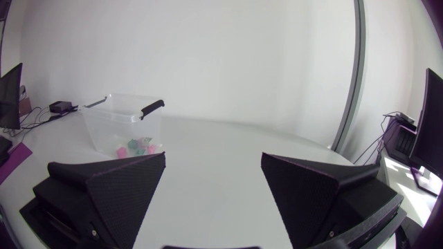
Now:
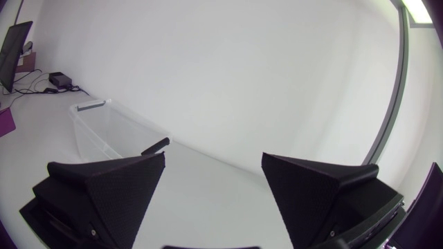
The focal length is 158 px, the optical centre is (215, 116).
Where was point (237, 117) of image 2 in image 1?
[220, 78]
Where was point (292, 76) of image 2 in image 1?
[255, 28]
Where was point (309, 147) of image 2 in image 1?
[295, 86]
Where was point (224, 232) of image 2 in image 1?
[233, 172]
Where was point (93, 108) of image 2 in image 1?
[98, 104]
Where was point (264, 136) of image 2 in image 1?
[249, 87]
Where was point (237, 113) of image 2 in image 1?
[218, 74]
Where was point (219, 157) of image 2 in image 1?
[217, 119]
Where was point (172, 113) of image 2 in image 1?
[165, 94]
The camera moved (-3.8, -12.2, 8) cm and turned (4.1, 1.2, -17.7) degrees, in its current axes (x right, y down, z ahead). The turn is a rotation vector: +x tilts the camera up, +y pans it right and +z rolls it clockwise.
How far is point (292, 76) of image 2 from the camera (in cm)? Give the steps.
Match in image 1: (255, 28)
Lens distortion: too large to triangulate
Depth: about 57.8 cm
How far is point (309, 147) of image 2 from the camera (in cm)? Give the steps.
Match in image 1: (295, 86)
Lens distortion: too large to triangulate
Depth: about 64.2 cm
